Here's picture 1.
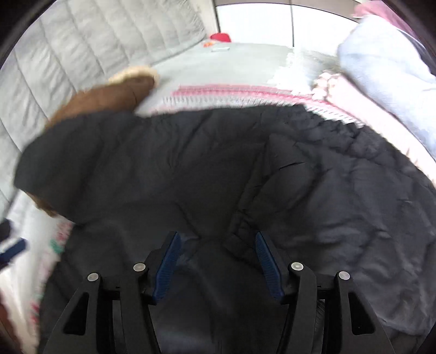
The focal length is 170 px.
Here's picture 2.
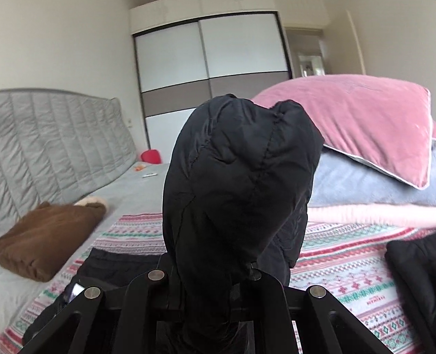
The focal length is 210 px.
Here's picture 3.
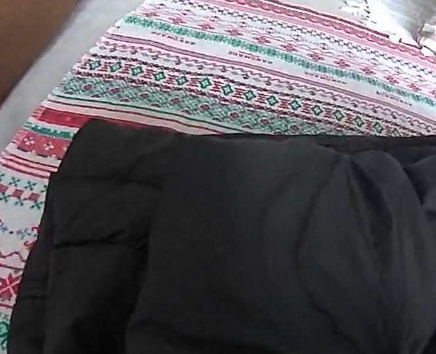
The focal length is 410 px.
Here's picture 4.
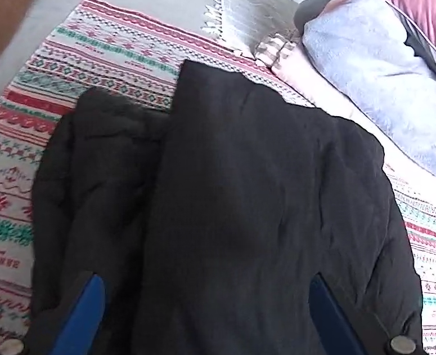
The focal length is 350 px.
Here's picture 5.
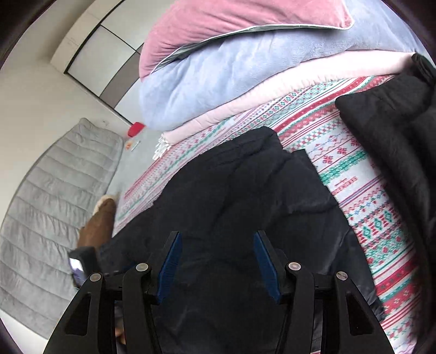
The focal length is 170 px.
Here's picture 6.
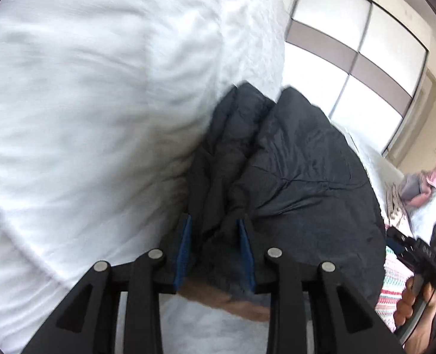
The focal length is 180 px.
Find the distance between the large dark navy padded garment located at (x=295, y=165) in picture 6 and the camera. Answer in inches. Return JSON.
{"answer_in": 6.4}
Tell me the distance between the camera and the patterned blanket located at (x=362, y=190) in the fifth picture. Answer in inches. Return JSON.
{"answer_in": 6.2}
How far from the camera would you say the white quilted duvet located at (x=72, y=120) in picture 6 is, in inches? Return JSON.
{"answer_in": 3.1}
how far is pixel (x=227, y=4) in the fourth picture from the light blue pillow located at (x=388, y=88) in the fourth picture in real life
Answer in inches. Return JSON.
{"answer_in": 19.3}
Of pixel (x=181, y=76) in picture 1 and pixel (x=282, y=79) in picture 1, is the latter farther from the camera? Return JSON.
{"answer": false}
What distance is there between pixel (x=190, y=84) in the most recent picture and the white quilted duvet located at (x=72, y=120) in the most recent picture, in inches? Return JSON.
{"answer_in": 5.5}
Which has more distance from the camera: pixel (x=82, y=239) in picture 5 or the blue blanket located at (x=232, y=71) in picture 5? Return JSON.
{"answer": "pixel (x=82, y=239) in picture 5"}
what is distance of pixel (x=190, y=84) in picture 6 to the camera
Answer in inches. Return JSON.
{"answer_in": 7.3}
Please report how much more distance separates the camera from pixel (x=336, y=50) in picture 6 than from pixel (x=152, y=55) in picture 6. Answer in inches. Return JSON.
{"answer_in": 46.7}
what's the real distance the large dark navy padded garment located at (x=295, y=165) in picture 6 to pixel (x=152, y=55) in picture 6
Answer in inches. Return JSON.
{"answer_in": 6.3}
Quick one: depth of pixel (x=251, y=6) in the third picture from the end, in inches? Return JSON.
{"answer_in": 37.3}
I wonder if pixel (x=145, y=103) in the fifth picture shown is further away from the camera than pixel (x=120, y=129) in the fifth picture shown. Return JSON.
{"answer": false}
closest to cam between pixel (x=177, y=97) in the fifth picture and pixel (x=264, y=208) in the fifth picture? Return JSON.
{"answer": "pixel (x=264, y=208) in the fifth picture"}
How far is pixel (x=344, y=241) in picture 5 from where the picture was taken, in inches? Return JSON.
{"answer_in": 4.0}
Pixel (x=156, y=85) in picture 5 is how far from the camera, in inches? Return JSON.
{"answer_in": 16.3}
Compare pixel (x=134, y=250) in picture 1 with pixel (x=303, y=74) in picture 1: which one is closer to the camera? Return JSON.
{"answer": "pixel (x=134, y=250) in picture 1"}
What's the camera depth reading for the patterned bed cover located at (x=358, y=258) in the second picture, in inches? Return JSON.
{"answer_in": 14.0}
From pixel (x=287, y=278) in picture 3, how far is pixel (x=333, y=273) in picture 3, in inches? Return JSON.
{"answer_in": 0.5}
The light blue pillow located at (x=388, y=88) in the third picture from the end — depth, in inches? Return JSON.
{"answer_in": 22.6}
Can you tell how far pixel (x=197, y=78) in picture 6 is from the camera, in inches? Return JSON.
{"answer_in": 7.6}
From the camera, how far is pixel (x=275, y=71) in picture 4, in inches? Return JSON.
{"answer_in": 24.7}
